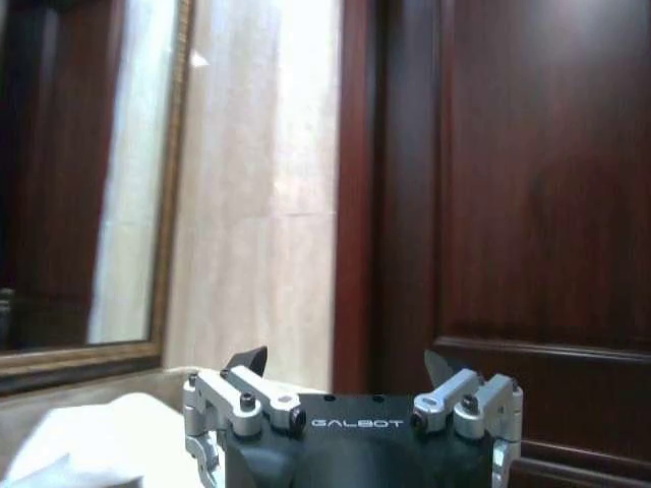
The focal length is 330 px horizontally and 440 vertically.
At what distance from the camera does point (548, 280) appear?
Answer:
0.661 m.
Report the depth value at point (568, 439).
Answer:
0.622 m.
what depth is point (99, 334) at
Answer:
0.927 m.
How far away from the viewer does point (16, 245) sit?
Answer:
1.294 m.
